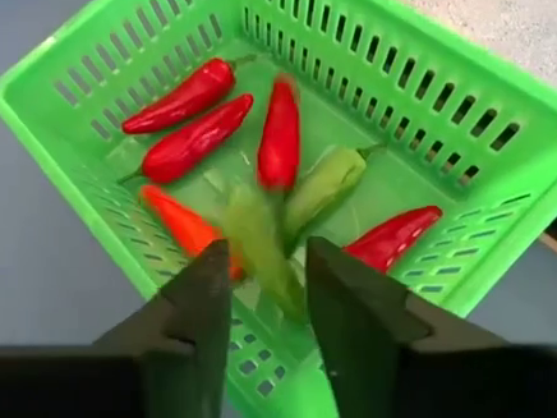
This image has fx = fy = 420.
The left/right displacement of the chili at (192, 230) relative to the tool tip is 0.02 metres left.
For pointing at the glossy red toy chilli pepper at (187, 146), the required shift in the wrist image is up.
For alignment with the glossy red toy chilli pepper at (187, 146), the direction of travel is left.
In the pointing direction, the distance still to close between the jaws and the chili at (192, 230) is 0.05 metres.
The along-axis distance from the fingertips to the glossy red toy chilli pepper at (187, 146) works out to 0.07 metres.
